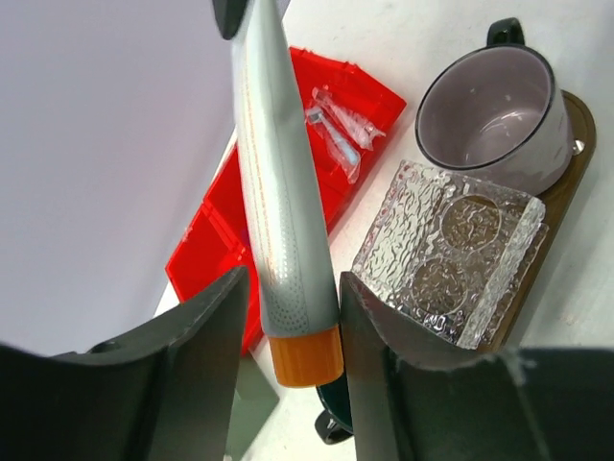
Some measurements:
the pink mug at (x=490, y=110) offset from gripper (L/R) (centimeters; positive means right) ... +15.2
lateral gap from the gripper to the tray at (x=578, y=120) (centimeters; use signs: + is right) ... +20.8
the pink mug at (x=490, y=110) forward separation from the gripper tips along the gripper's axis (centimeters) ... 19.0
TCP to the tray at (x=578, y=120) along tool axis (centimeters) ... 16.5
